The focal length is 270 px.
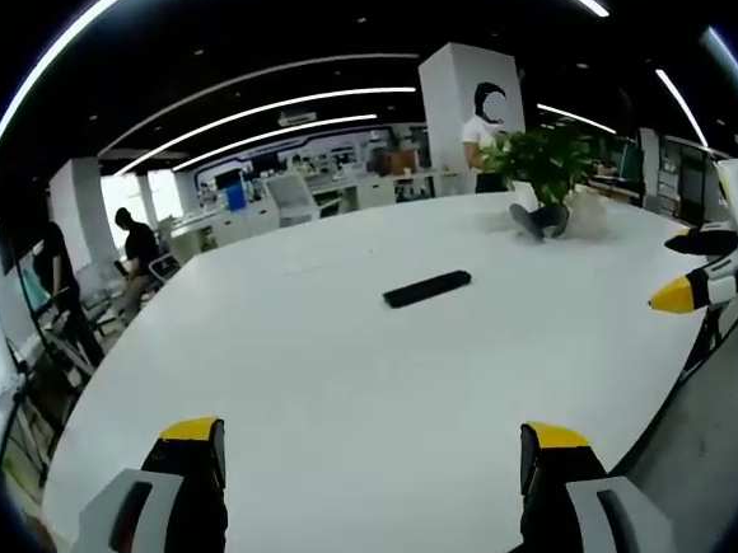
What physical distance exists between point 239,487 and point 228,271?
0.637 m

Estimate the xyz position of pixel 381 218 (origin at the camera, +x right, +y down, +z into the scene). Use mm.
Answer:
(42, -207, 937)

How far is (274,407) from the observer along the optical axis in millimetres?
245

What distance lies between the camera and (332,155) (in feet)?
15.834

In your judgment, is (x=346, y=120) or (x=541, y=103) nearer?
(x=541, y=103)

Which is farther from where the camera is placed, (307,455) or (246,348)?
(246,348)

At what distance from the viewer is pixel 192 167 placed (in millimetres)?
4562

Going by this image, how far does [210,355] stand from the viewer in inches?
13.47

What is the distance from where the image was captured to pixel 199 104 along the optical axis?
9.323 feet

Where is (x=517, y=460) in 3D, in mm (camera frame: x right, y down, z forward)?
(115, 143, 150)

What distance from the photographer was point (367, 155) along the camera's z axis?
3.231 m

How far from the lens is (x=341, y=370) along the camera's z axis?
287 mm

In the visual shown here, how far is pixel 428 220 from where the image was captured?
811mm

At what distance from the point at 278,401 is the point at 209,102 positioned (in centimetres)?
451.2

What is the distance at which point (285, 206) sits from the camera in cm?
212.4

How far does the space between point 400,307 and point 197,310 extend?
1.396 feet

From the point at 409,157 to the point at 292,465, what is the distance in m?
3.234

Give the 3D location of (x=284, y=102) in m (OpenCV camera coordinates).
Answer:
(-1.454, -2.984, 3.734)

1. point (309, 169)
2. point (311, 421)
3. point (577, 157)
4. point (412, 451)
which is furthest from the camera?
point (309, 169)

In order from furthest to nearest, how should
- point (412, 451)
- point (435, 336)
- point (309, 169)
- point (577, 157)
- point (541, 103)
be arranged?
point (309, 169) > point (541, 103) > point (577, 157) > point (435, 336) > point (412, 451)

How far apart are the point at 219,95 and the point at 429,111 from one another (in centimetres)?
306.1

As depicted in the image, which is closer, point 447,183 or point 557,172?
point 557,172

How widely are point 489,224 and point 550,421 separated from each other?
24.80 inches
